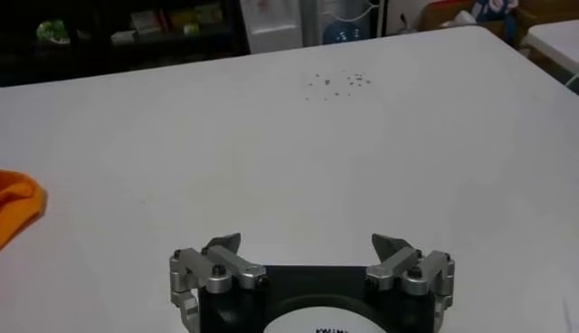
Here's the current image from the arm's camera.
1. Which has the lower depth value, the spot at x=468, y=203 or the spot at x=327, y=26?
The spot at x=468, y=203.
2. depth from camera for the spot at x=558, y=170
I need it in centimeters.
33.9 centimetres.
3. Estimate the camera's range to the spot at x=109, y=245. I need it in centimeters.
33.6 centimetres.
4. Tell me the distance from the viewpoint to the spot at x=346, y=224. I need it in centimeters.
32.1 centimetres.
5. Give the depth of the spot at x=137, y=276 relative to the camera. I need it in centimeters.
30.5 centimetres.
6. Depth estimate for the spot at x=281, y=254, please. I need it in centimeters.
30.5 centimetres.
